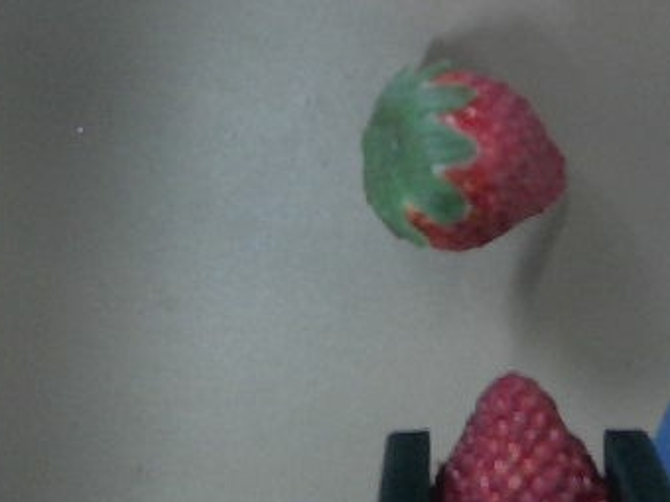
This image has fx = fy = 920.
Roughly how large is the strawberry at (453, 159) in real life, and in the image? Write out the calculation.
Real size: about 3.2 cm
Opposite edges: (398, 74), (500, 232)
Apparent size = sqrt((500 - 398)^2 + (232 - 74)^2) = 188 px
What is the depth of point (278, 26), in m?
0.17
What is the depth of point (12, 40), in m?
0.17
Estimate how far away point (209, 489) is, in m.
0.20
